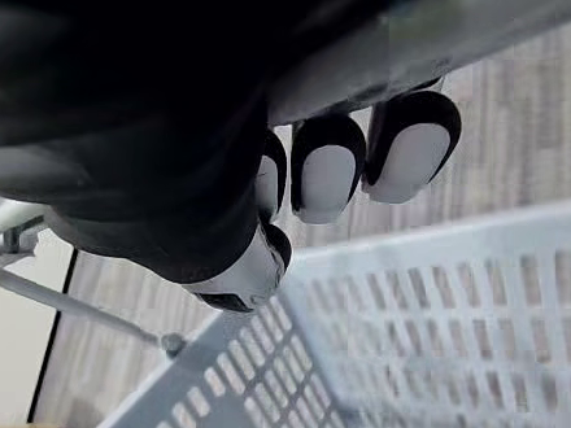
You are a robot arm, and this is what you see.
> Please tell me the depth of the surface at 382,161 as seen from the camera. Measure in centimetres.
It's about 11 centimetres away.
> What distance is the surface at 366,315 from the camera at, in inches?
Somewhere near 11 inches.
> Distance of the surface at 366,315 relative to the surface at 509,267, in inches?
That's roughly 4 inches.
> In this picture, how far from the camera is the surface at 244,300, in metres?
I'd say 0.11 metres.
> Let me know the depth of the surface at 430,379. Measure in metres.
I'd estimate 0.28 metres.
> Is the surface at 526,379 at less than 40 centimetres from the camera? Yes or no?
Yes.
